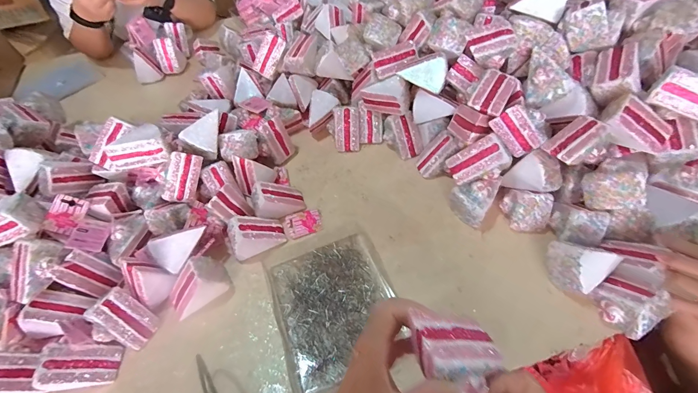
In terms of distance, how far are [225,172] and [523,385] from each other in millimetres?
572

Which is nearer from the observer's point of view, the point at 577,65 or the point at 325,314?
the point at 325,314

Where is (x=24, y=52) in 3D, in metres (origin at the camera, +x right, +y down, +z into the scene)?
(-1.917, -0.848, 1.904)

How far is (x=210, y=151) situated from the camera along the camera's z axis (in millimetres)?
605

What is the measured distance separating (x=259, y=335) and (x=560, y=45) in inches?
27.50

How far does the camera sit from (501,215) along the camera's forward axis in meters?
0.573

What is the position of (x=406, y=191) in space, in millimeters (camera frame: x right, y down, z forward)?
(112, -10, 624)

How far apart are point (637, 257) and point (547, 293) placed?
130 millimetres

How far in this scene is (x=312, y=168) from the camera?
685mm

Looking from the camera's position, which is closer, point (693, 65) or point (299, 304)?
point (299, 304)

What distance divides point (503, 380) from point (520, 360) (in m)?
0.244

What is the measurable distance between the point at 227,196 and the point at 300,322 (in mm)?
246

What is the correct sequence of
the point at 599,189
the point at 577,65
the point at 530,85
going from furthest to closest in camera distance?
the point at 577,65 > the point at 530,85 > the point at 599,189

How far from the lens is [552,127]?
588 millimetres

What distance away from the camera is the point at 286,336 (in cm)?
48.9

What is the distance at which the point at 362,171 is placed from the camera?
0.665 m

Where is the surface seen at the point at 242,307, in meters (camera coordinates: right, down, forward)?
(-0.173, 0.180, 0.524)

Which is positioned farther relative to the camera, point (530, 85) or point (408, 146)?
point (408, 146)

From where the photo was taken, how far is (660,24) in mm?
535

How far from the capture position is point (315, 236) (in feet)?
1.905

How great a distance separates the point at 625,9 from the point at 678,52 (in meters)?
0.130

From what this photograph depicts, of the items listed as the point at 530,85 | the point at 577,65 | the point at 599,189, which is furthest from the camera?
the point at 577,65

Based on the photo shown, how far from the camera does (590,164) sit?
505 mm
